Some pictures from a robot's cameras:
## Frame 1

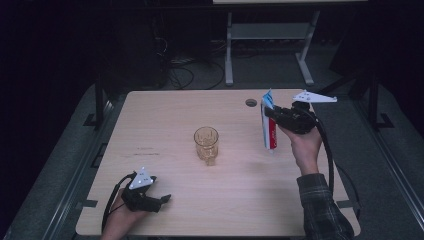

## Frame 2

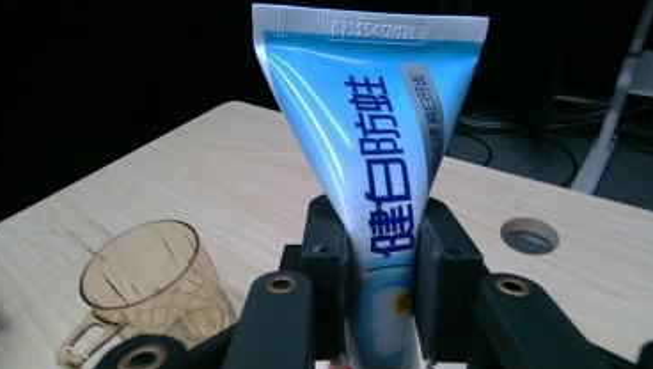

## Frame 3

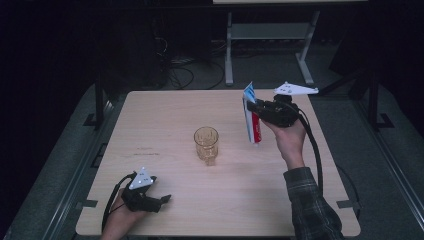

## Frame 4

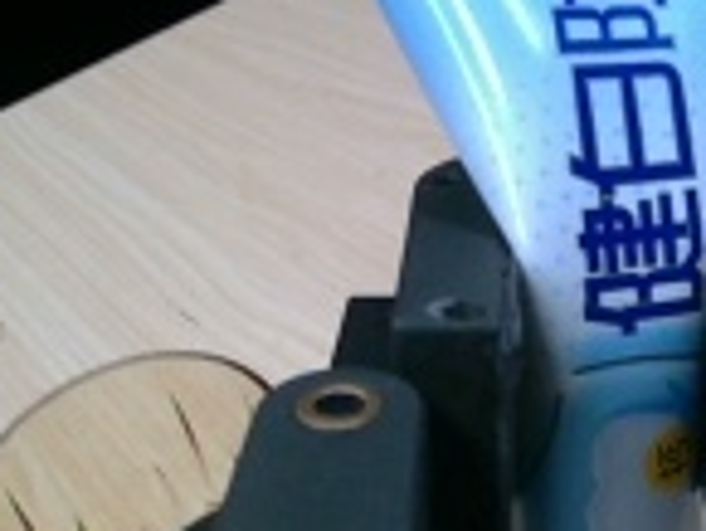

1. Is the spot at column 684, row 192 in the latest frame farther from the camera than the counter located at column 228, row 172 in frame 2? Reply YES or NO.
NO.
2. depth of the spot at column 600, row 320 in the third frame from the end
0.274 m.
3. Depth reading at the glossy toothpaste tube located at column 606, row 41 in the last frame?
0.082 m.
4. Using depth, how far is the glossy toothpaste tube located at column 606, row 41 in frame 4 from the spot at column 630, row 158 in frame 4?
0.010 m.
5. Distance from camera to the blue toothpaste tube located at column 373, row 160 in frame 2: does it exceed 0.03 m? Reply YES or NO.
YES.
